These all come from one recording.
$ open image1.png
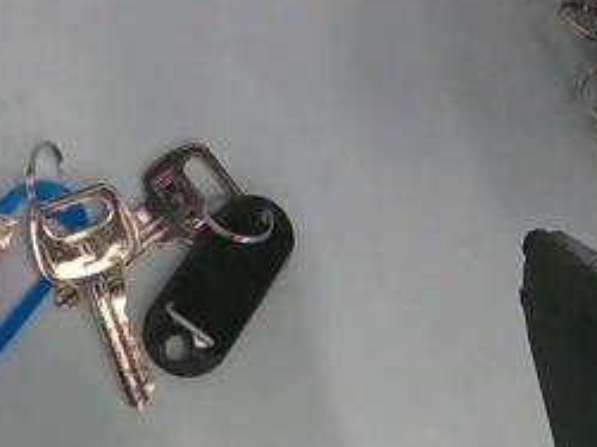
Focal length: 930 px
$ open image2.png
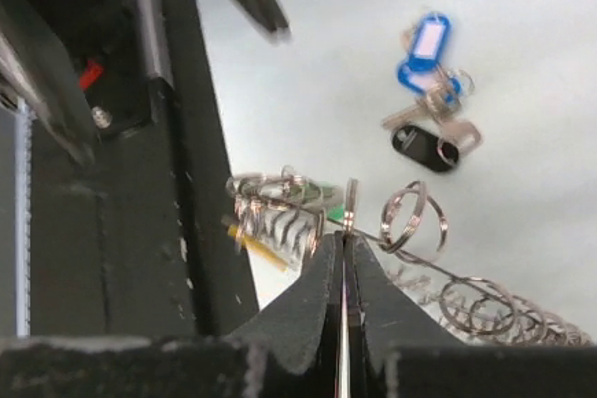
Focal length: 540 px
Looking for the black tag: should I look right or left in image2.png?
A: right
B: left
A: right
